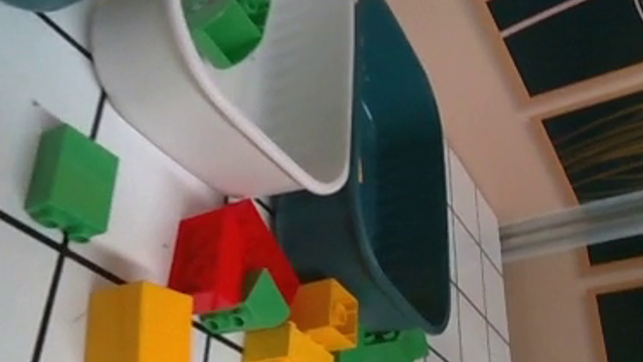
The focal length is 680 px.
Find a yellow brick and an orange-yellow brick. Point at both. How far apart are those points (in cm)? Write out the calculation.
Yellow brick: pixel (324, 307), depth ≈ 39.3 cm
Orange-yellow brick: pixel (138, 323), depth ≈ 27.3 cm
Difference in the image plane ≈ 8.0 cm
Depth difference = 39.3 − 27.3 = 12.0 cm
Distance = √(difference in the image plane² + depth difference²) = √(8.0² + 12.0²) = 14.4 cm
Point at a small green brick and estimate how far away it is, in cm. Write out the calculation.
Pixel: (72, 182)
Opposite edges: (62, 231), (84, 136)
Size in the image = √((84 − 62)² + (231 − 136)²) = 98 px
Physical size ≈ 4.2 cm
Depth = focal length × physical size / size in the image = 680 × 4.2 / 98 = 29.1 cm
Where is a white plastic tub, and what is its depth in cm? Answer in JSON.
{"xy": [203, 110], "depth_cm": 30.9}
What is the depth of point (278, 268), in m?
0.384
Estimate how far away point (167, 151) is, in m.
0.352
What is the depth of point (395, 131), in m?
0.598
